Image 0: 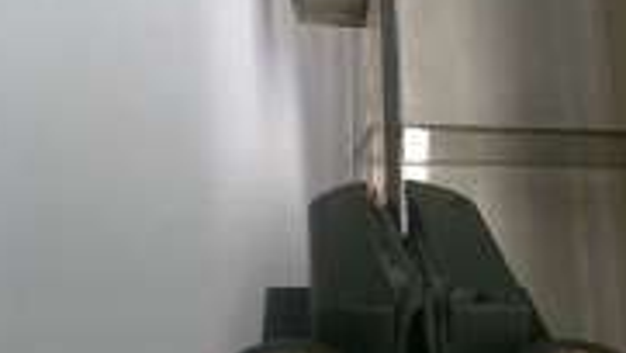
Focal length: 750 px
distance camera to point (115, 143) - 0.131 meters
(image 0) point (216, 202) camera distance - 0.130 meters
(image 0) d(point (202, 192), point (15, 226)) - 0.032 meters
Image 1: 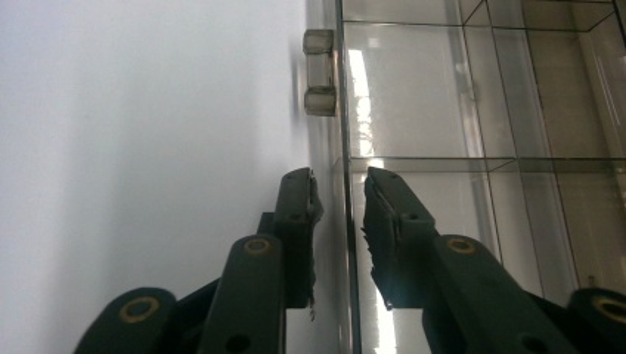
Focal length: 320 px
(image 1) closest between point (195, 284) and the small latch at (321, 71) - point (195, 284)
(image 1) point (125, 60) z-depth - 0.132 meters
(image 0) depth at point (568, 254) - 0.132 meters
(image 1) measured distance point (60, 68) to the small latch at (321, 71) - 0.105 meters
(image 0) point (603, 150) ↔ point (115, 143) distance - 0.088 meters
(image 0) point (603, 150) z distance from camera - 0.139 meters
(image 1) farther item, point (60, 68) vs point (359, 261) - point (60, 68)
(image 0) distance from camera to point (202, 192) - 0.131 meters
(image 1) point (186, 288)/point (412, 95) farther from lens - point (412, 95)
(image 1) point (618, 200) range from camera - 0.140 meters
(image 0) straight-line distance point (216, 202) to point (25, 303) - 0.035 meters
